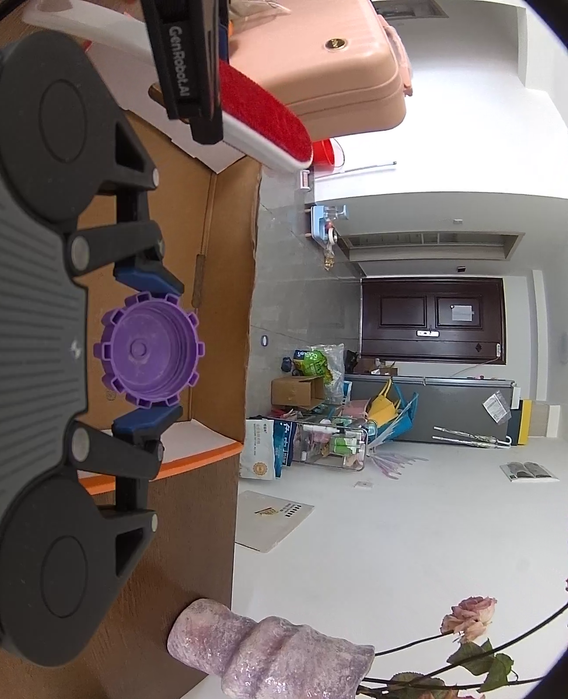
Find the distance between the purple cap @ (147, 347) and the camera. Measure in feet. Roughly 0.4ft from the viewpoint.
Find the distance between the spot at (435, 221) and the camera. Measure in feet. About 8.2ft.
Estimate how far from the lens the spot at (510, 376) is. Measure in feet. Depth: 10.5ft.
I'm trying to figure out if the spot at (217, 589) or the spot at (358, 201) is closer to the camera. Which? The spot at (217, 589), I think.
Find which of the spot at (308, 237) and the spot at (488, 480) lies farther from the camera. the spot at (308, 237)
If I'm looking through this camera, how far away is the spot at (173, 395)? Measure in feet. The depth is 0.4ft.
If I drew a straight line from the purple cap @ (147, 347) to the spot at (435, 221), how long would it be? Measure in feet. Close to 10.4ft.
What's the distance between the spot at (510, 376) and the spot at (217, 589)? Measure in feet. It comes to 14.5ft.
